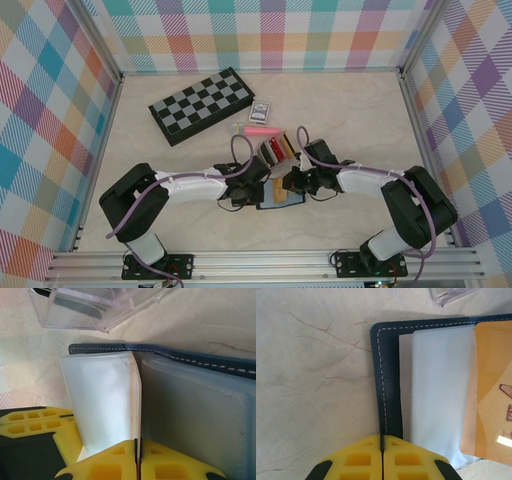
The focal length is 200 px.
How far is the sleeve at column 102, row 395 from me, looking through this camera? No need to be exact. Reply in plain English. Answer: The camera's distance to the sleeve at column 102, row 395 comes out to 0.14 metres.
Where along the depth axis is the spot at pixel column 234, row 359, counting from the camera? No need to be exact. Reply in plain English. Answer: Relative to the camera, the spot at pixel column 234, row 359 sits at a depth of 0.07 metres.
Depth estimate for the spot at pixel column 202, row 345, please. No need to be exact. Reply in plain English. Answer: The depth of the spot at pixel column 202, row 345 is 0.08 metres.
In terms of distance from the camera, by what margin does the spot at pixel column 117, row 317 exceed the spot at pixel column 216, row 297? No need to be exact. Reply in plain English. Answer: The difference in camera distance, the spot at pixel column 117, row 317 minus the spot at pixel column 216, row 297, is 0.04 metres.
Is distance camera to the spot at pixel column 195, row 454 smaller than 0.04 metres? Return a boolean. Answer: false
Camera-to-spot at pixel column 78, row 464 range? No need to be exact. Reply in plain English. Answer: The camera sees the spot at pixel column 78, row 464 at a depth of 0.07 metres.
Are the camera and the spot at pixel column 201, row 373 separated by more than 0.039 metres? Return a boolean. Answer: true
